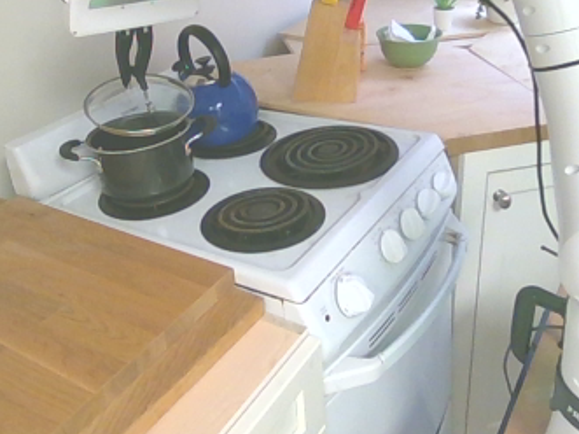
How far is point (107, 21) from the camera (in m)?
0.989
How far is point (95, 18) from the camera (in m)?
0.977
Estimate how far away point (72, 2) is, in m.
0.949
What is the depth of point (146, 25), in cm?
103.0
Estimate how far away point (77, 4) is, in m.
0.954
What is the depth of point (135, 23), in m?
1.013
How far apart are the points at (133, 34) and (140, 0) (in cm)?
6.0
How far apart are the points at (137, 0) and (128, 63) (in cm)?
10.1
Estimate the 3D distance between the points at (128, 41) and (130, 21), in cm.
3.4
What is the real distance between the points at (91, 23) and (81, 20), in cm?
1.6
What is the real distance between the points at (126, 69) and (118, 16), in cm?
9.0
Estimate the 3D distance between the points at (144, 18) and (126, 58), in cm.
6.9
